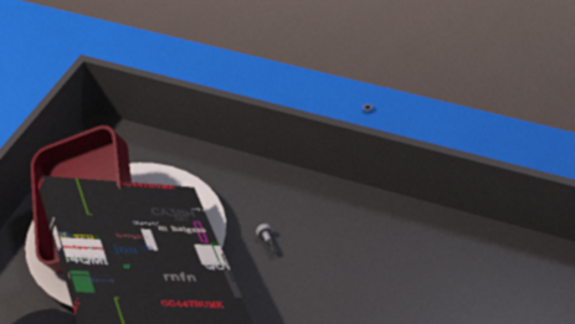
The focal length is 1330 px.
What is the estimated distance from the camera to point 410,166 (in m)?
1.283

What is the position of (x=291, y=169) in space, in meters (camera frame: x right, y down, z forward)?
(0.004, 0.008, 1.352)

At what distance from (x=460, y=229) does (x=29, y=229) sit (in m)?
0.424

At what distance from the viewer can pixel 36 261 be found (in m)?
1.265

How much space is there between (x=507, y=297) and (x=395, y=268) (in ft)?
0.350

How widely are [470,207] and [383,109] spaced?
17.6 cm

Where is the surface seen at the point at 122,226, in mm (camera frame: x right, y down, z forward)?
(-148, 58, 1193)

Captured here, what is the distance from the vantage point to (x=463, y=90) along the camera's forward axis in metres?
1.798

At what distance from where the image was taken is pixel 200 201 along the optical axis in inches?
49.85

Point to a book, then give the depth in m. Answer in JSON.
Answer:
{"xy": [145, 272], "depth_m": 1.151}

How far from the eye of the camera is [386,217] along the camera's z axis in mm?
1295

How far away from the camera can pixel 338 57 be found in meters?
1.858

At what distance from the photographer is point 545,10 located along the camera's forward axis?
1.649 meters

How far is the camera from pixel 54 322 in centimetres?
118.7
